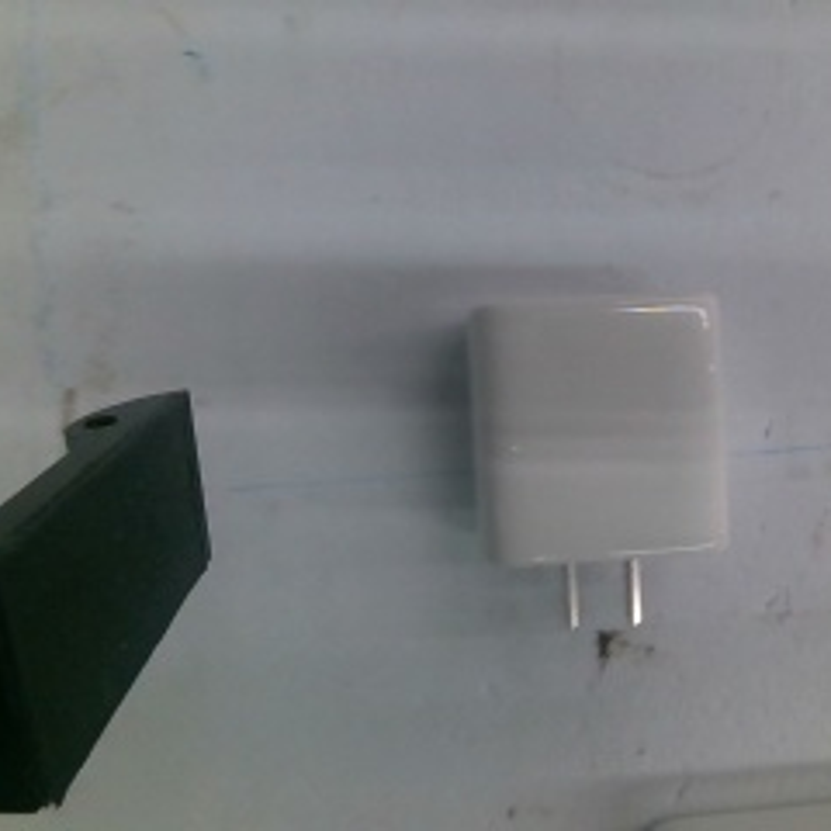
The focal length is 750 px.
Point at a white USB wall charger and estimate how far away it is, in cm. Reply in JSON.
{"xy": [597, 427], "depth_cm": 13.7}
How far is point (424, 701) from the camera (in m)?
0.16
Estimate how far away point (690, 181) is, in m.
0.16
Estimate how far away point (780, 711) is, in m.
0.17
